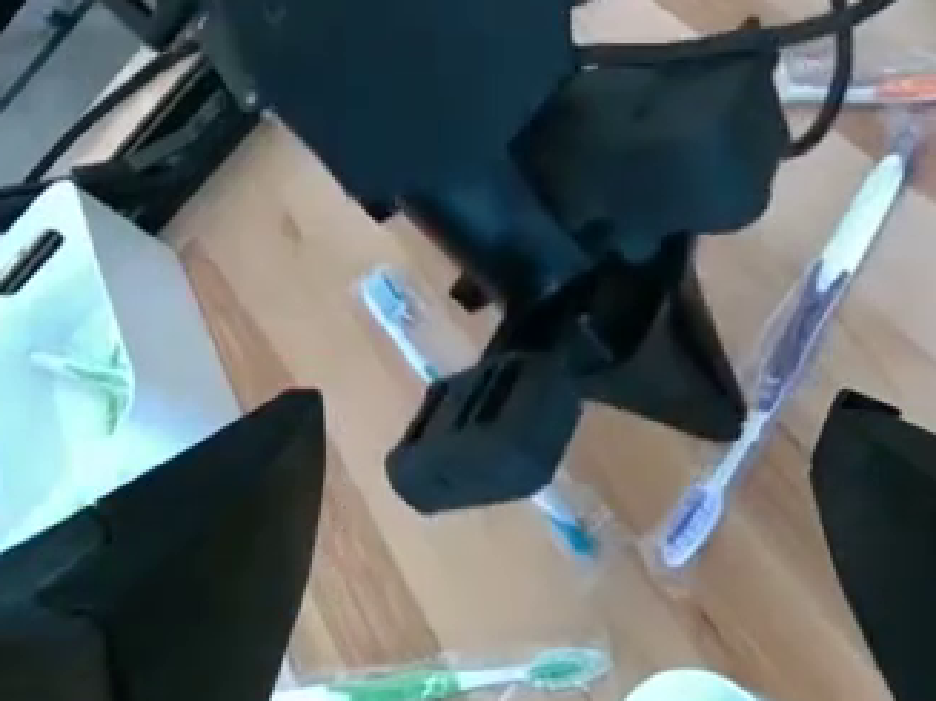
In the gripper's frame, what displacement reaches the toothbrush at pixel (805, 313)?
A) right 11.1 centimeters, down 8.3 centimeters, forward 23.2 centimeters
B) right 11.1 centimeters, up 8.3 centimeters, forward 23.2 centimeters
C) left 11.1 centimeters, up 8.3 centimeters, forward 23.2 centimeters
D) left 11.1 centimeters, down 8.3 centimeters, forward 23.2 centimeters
A
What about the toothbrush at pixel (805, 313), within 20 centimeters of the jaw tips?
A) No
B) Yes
A
